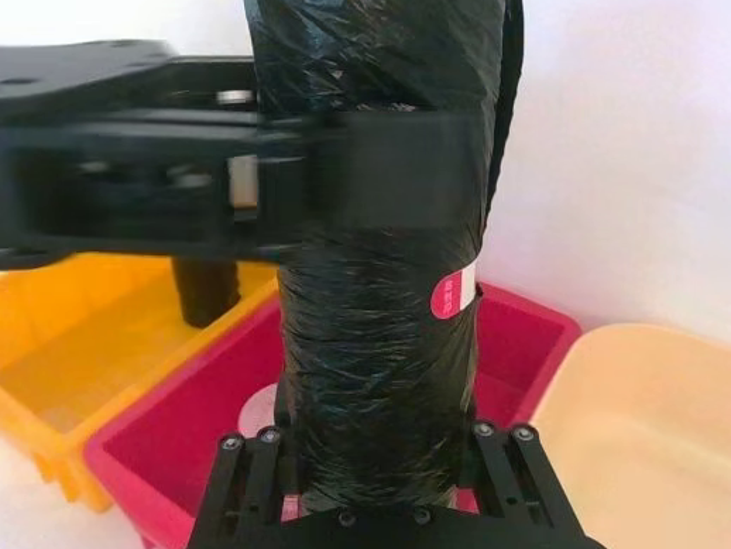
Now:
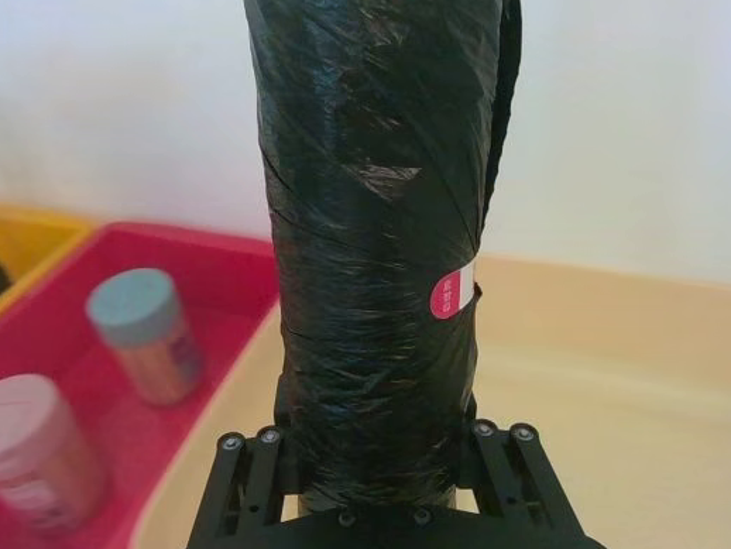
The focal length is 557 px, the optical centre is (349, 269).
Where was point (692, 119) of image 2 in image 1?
out of view
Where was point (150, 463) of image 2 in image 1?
hidden
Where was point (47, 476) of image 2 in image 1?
hidden
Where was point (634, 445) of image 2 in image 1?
out of view
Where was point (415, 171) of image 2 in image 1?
moved
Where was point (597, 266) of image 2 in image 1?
out of view
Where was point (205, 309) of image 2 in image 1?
hidden
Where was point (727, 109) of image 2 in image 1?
out of view
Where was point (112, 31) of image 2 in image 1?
hidden
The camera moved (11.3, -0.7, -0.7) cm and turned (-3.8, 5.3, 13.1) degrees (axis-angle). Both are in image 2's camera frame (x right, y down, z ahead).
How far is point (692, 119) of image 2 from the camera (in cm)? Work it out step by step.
Same point in image 1: out of view, so can't triangulate
Depth ≈ 25.8 cm
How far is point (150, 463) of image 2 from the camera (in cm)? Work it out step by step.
Same point in image 1: hidden, so can't triangulate
Depth ≈ 33.4 cm
